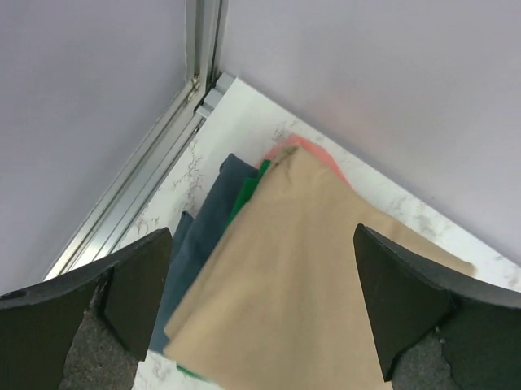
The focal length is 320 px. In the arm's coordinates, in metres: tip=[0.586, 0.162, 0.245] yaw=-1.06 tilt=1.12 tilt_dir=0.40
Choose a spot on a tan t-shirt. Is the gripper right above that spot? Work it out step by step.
Tan t-shirt: pixel (301, 268)
Going straight down, the gripper lands at: (230, 251)
Error right in the image ≈ 0.068 m
Error up in the image ≈ -0.014 m
Image right, in the arm's axes = (cos(yaw), sin(yaw)) = (cos(-1.06), sin(-1.06)) = (0.489, -0.872)
Image up, in the arm's axes = (-sin(yaw), cos(yaw)) = (0.872, 0.489)
Move = error right * image right + error up * image up = 0.068 * (0.489, -0.872) + (-0.014) * (0.872, 0.489) = (0.021, -0.066) m
Goal = tip + move = (0.586, 0.162) + (0.021, -0.066) = (0.607, 0.096) m
Distance to move = sqrt(0.021^2 + (-0.066)^2) = 0.069 m
Lined up (within 0.02 m)? 0.069 >= 0.02, so no
